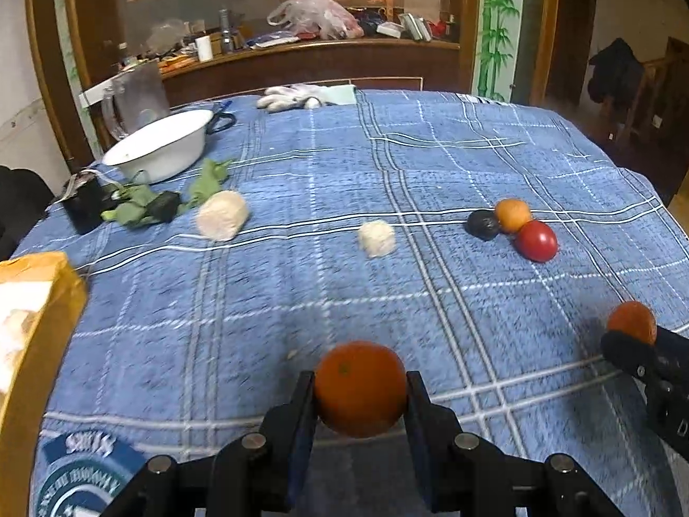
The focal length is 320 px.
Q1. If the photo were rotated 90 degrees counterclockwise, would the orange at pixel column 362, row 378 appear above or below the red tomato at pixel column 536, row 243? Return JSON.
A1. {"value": "below"}

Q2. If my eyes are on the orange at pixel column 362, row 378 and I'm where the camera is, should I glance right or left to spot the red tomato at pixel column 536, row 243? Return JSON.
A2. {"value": "right"}

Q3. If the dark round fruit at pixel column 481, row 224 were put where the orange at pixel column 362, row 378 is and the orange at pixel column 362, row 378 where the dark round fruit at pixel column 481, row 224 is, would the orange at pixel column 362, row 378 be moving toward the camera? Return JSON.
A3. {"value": "no"}

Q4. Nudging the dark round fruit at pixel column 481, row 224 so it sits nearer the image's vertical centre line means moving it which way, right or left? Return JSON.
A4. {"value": "left"}

